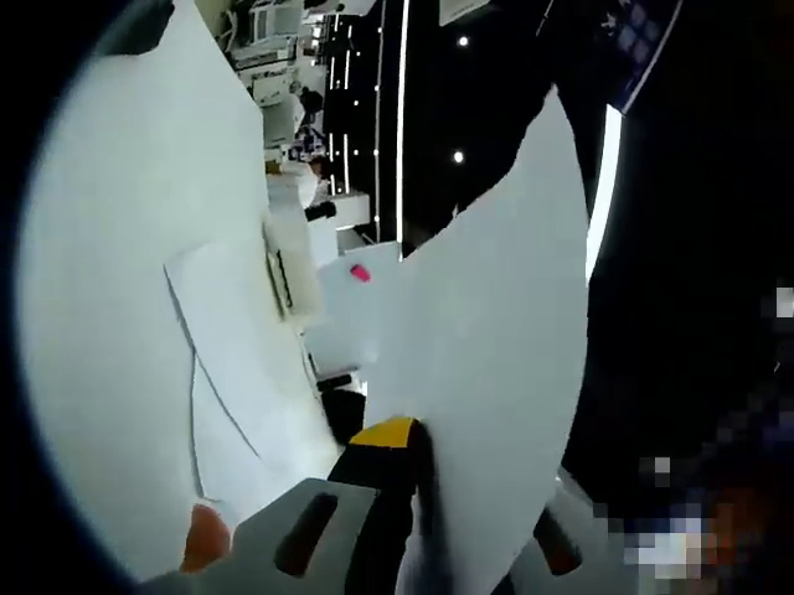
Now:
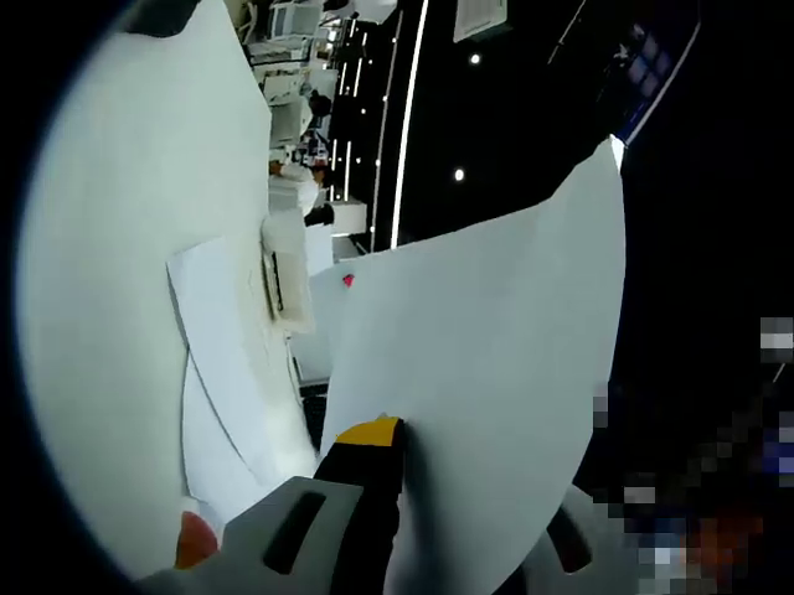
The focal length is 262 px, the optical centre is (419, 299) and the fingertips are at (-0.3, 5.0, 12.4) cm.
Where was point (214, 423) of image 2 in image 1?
[225, 421]
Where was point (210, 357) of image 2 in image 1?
[218, 357]
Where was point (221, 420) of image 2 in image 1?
[233, 418]
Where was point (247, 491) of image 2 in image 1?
[263, 486]
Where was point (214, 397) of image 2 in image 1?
[224, 396]
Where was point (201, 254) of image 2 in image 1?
[201, 257]
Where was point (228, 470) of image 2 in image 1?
[243, 466]
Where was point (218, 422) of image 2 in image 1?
[231, 420]
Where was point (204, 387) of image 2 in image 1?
[213, 386]
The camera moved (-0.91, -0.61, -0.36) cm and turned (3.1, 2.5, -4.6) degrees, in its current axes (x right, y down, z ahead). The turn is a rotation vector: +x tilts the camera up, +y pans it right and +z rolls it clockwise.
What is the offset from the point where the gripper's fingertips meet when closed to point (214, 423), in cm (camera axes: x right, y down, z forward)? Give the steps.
Match in image 1: (225, 421)
Lens distortion: too large to triangulate
Depth by eye ≈ 16.9 cm
Right of the camera ≈ -19.6 cm
Down from the camera ≈ 11.8 cm
From the fingertips = (right, down, depth) − fingertips = (-19.6, 11.8, 16.9) − (-0.3, 5.0, 12.4) = (-19.3, 6.8, 4.5) cm
Between the fingers? no
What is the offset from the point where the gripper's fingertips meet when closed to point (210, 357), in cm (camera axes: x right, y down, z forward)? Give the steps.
Match in image 1: (218, 357)
Lens distortion: too large to triangulate
Depth by eye ≈ 20.6 cm
Right of the camera ≈ -22.3 cm
Down from the camera ≈ 6.2 cm
From the fingertips = (right, down, depth) − fingertips = (-22.3, 6.2, 20.6) − (-0.3, 5.0, 12.4) = (-22.0, 1.2, 8.2) cm
Between the fingers? no
